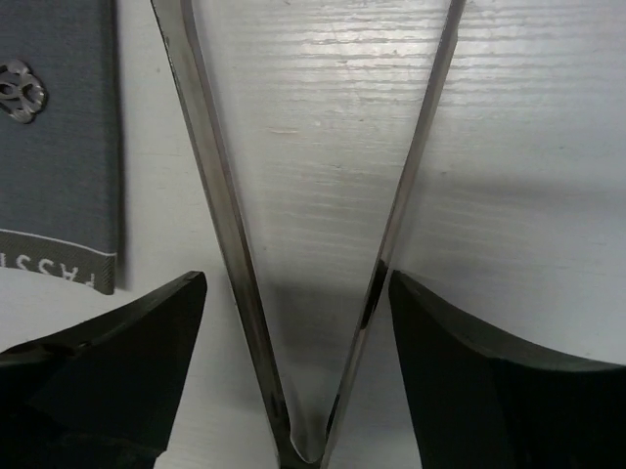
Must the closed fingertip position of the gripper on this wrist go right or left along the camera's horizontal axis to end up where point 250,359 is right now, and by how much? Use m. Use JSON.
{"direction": "left", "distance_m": 0.022}

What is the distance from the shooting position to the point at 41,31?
0.15 metres

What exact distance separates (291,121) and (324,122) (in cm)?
1.2

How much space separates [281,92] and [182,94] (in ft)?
0.13

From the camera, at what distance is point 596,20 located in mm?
115

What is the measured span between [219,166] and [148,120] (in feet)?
0.12

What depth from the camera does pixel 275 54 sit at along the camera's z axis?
138 millimetres

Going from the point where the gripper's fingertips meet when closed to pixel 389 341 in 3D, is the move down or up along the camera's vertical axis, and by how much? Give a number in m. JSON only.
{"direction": "down", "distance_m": 0.025}

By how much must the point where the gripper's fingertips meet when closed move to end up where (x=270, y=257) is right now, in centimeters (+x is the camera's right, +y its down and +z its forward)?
(-1.1, -0.9, 1.0)

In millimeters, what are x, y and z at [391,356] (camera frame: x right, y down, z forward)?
(33, 48, 159)

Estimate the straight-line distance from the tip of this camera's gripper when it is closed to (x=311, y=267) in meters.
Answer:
0.01

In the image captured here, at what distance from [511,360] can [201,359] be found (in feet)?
0.48

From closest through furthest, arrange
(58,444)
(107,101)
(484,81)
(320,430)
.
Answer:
(58,444) < (484,81) < (107,101) < (320,430)

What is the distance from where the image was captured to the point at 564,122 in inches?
4.87

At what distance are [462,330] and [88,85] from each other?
165 millimetres

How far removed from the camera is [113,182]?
0.536ft

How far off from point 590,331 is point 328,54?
0.14 meters

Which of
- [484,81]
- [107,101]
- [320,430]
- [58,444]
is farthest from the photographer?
[320,430]

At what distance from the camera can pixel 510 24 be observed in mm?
120

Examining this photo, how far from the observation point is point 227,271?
0.541 ft

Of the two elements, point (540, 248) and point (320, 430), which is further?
point (320, 430)

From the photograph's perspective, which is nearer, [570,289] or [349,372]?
[570,289]

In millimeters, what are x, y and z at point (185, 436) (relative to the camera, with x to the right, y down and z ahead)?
(-66, 101, 196)

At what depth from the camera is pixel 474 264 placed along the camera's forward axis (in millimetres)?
142

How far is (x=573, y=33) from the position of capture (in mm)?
117

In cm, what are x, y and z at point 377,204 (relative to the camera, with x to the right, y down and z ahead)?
(2.4, -1.3, 14.4)

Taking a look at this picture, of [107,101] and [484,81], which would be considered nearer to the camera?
[484,81]
